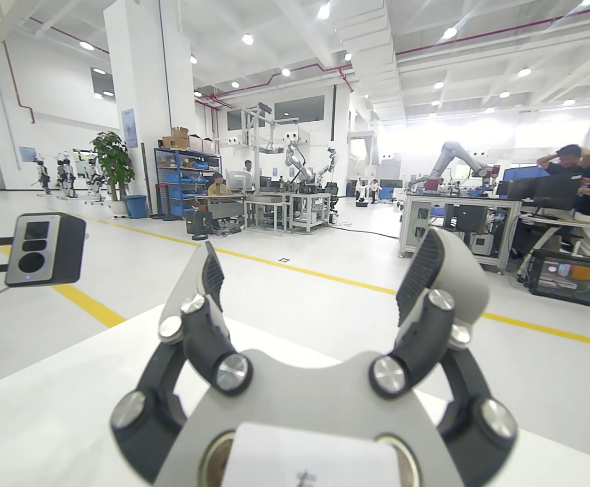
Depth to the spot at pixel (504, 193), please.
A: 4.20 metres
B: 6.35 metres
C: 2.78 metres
C

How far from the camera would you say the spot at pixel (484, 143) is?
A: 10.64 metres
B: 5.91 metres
B

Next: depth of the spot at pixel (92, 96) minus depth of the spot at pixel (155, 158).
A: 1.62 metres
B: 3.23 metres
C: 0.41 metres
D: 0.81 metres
A

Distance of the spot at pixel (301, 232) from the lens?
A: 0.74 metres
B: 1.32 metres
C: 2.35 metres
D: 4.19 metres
D

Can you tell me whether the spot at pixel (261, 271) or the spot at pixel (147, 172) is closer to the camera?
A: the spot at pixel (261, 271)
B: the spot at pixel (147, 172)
A

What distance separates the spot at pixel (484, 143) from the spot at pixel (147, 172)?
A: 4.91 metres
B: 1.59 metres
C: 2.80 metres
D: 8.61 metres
D

